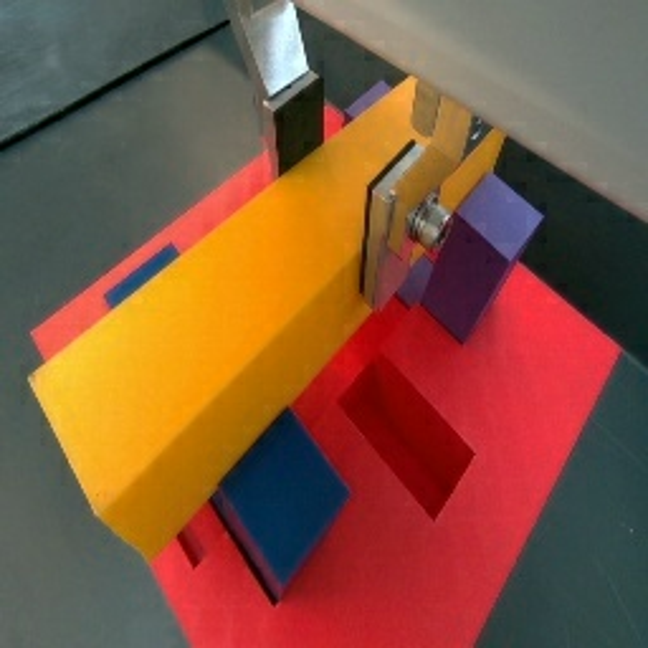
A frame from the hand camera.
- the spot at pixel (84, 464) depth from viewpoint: 8.8 centimeters.
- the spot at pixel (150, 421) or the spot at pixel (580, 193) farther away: The spot at pixel (580, 193).
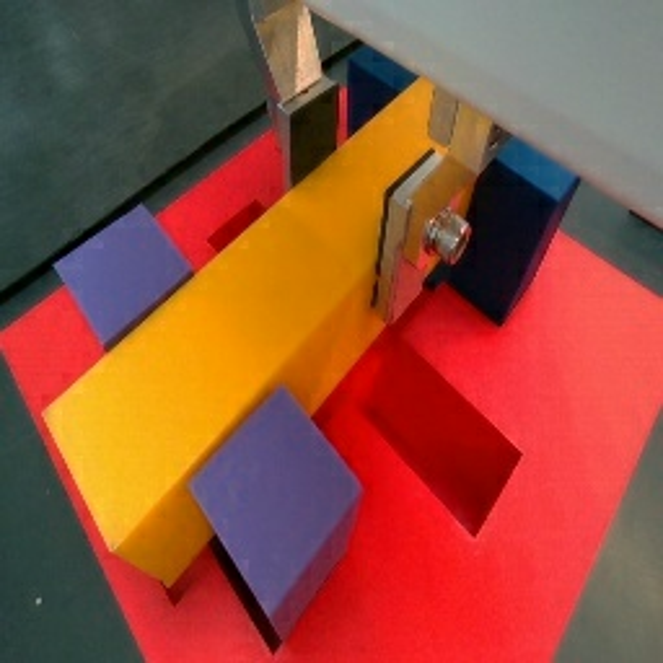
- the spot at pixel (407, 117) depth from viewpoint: 15.5 centimeters.
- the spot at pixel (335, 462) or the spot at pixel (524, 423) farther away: The spot at pixel (524, 423).
